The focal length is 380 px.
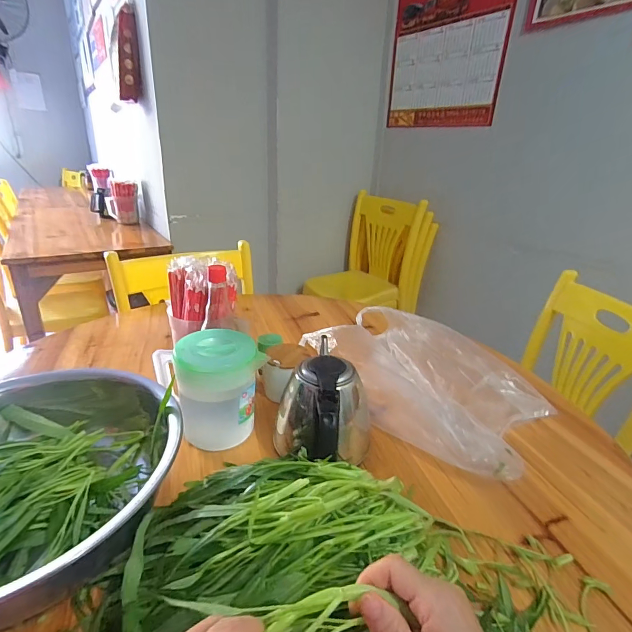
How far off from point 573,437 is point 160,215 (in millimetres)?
1572

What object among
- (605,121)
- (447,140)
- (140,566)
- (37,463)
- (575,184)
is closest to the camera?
(140,566)

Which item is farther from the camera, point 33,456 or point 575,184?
point 575,184

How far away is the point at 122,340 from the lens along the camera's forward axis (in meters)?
0.812

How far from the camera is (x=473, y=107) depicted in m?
1.444

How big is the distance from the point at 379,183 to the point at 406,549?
188.5 cm

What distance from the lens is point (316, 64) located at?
1.532 m

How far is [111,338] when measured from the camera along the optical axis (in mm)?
819

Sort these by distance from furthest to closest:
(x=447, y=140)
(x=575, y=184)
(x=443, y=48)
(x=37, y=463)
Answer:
(x=447, y=140), (x=443, y=48), (x=575, y=184), (x=37, y=463)

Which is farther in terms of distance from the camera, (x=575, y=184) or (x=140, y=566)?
(x=575, y=184)

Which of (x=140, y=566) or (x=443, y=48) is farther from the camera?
(x=443, y=48)

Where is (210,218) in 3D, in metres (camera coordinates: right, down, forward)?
(-0.452, -0.418, 1.642)

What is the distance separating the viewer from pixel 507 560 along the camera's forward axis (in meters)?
0.426

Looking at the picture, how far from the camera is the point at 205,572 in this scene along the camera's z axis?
0.320 meters

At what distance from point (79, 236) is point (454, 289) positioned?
167.9 cm

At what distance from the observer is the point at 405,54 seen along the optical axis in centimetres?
157.6

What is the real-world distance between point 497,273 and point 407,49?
100.3 cm

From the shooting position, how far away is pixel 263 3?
4.370ft

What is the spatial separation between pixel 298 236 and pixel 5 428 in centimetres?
149.4

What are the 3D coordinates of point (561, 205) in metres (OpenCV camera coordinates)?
(0.856, -0.385, 1.332)

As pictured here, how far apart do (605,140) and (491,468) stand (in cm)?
119.1

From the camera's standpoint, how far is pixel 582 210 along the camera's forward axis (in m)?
1.274

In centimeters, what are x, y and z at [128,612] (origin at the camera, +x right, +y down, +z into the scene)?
(-14.2, 22.5, 29.0)
